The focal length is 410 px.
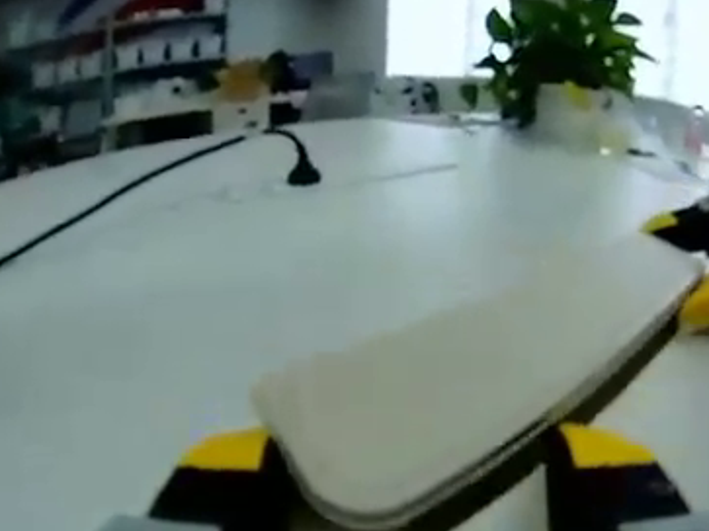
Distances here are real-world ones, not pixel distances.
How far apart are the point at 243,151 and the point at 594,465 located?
0.657 meters

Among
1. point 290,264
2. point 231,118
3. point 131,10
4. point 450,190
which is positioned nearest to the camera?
point 290,264

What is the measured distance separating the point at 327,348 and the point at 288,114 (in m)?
3.027

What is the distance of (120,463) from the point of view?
0.113 meters

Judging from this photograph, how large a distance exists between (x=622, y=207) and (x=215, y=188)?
0.438 metres

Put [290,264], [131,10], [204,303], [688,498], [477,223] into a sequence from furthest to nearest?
[131,10]
[477,223]
[290,264]
[204,303]
[688,498]

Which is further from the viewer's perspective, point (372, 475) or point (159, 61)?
point (159, 61)

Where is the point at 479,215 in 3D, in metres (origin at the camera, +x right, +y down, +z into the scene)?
(0.105, -0.042, 0.331)

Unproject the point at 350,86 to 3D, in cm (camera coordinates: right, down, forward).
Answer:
(-3.6, -76.8, 165.1)

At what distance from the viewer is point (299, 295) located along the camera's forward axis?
0.714 ft

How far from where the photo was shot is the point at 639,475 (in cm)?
6.9

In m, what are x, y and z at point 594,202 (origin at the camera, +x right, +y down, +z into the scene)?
(0.248, -0.066, 0.369)

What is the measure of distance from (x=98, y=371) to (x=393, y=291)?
6.18 inches

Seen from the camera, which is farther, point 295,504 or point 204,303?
point 204,303

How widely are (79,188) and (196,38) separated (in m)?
4.396

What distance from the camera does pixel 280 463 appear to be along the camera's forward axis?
0.100 metres

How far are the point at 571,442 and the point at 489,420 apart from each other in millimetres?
24

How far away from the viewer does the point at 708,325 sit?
0.489 ft

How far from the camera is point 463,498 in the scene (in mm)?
103

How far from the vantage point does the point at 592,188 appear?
425mm

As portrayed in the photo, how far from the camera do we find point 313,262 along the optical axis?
0.829 feet

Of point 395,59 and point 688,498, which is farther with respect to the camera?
point 395,59

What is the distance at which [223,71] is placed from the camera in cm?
255.0
